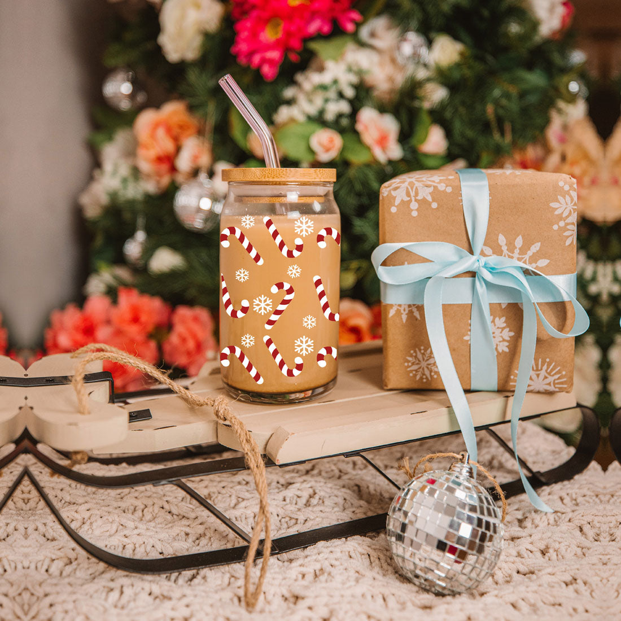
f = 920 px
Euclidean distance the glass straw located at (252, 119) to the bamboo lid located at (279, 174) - 5.4 cm
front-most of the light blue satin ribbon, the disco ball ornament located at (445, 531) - The disco ball ornament
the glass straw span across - 0.9 cm
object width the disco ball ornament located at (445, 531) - 6.6 cm
